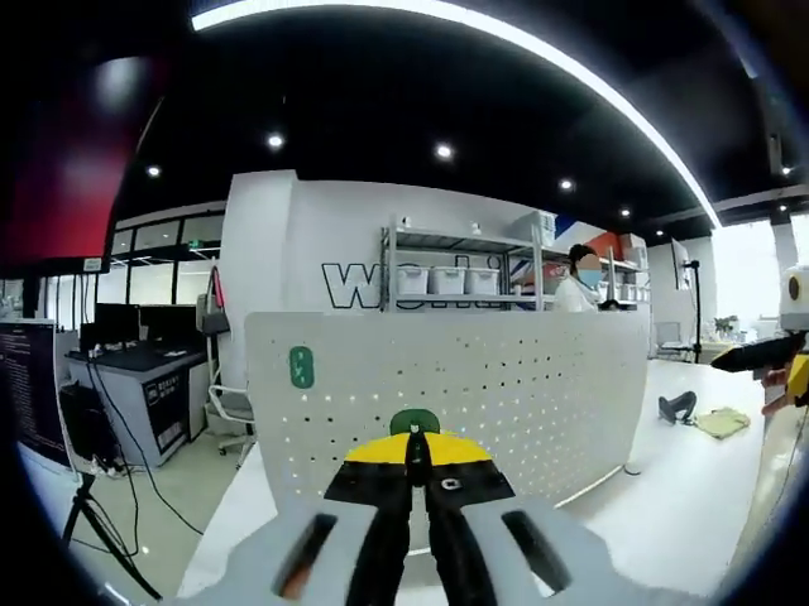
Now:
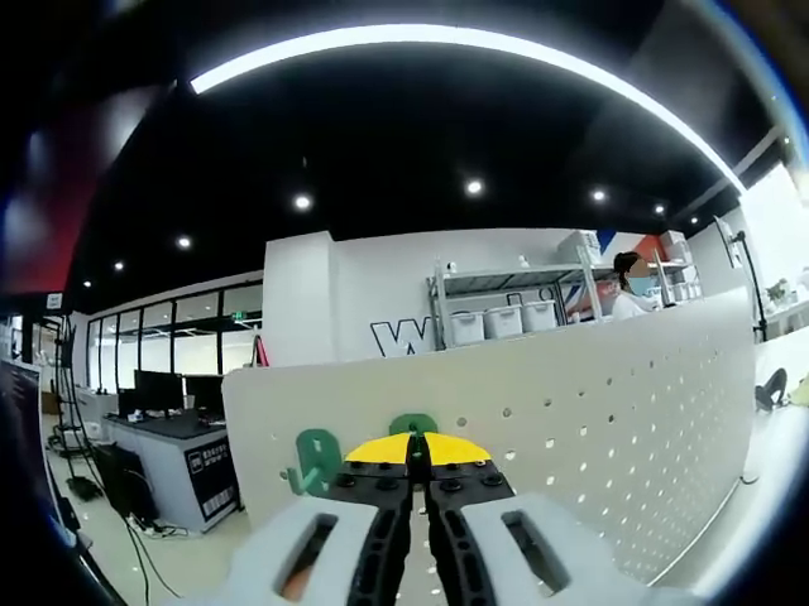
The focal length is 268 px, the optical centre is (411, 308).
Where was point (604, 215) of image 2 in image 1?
[568, 203]
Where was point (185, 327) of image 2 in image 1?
[141, 255]
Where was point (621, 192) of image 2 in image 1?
[589, 188]
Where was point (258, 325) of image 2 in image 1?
[215, 255]
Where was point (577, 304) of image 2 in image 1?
[521, 278]
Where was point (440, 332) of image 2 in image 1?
[386, 280]
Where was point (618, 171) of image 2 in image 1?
[592, 169]
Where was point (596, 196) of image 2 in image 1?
[563, 185]
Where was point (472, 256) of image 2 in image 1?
[427, 214]
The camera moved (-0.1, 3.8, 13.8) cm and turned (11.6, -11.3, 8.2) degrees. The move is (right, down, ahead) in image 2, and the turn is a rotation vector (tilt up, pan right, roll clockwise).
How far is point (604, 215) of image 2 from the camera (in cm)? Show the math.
In image 1: (568, 203)
Lens distortion: too large to triangulate
Depth ≈ 297.9 cm
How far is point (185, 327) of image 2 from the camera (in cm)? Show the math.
In image 1: (141, 255)
Lens distortion: too large to triangulate
Depth ≈ 294.8 cm
